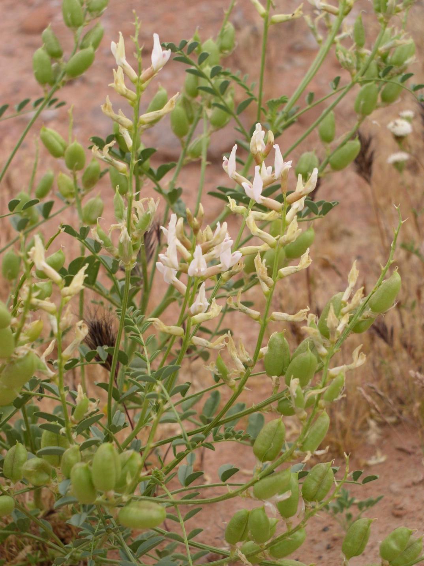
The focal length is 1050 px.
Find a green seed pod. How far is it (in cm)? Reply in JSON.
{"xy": [106, 467], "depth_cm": 38.2}
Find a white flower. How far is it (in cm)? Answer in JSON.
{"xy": [158, 54], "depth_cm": 42.7}
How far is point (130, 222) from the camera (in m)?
0.430
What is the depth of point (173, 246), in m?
0.406
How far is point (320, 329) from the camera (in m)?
0.432
